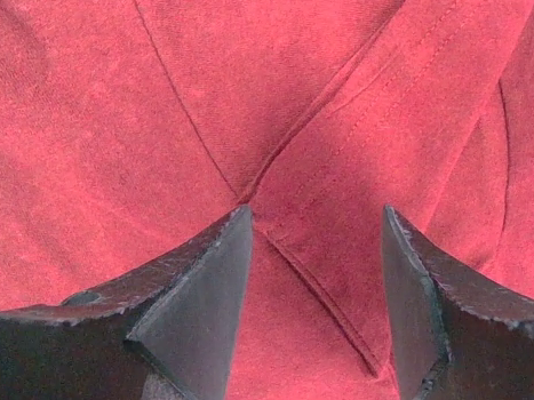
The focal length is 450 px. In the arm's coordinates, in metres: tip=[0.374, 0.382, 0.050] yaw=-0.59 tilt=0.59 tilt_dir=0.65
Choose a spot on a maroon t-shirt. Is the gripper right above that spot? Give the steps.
Maroon t-shirt: at (319, 56)
Spot straight below the gripper: (303, 188)
Error right in the image ≈ 0.006 m
Error up in the image ≈ 0.050 m
Image right, in the arm's axes = (cos(yaw), sin(yaw)) = (cos(-0.59), sin(-0.59)) = (0.831, -0.556)
Image up, in the arm's axes = (-sin(yaw), cos(yaw)) = (0.556, 0.831)
Move = error right * image right + error up * image up = 0.006 * (0.831, -0.556) + 0.050 * (0.556, 0.831) = (0.033, 0.038) m
New position = tip + move = (0.374, 0.382) + (0.033, 0.038) = (0.407, 0.420) m
Distance to move = sqrt(0.033^2 + 0.038^2) = 0.050 m
Lined up (within 0.02 m)? 0.050 >= 0.02, so no
